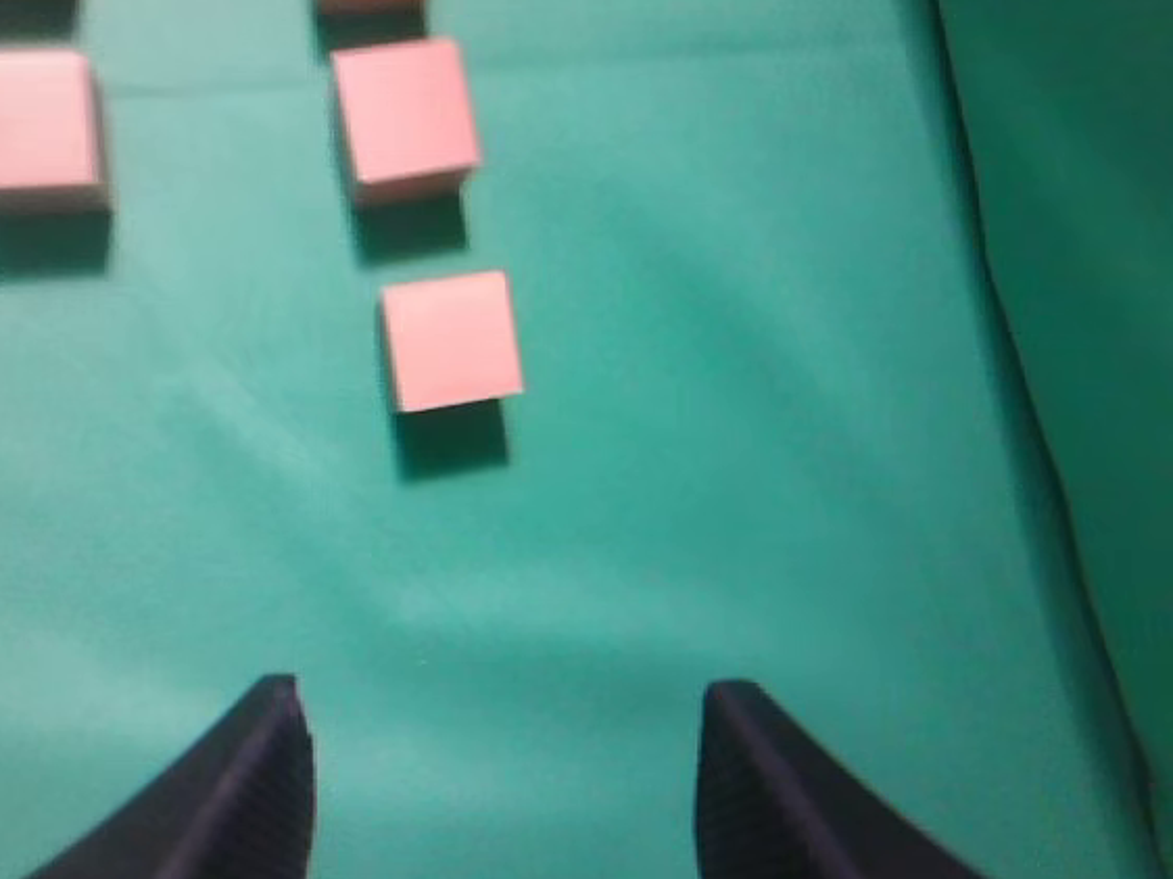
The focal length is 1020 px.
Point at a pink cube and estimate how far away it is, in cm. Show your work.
Pixel: (405, 101)
Endpoints: (347, 130), (471, 110)
Apparent size = sqrt((471 - 347)^2 + (130 - 110)^2) = 126 px
Real size: about 3.1 cm
Distance = focal length * real size / apparent size = 1020 * 3.1 / 126 = 25.1 cm
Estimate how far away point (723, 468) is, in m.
0.29
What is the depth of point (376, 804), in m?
0.27
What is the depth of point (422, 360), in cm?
24.8
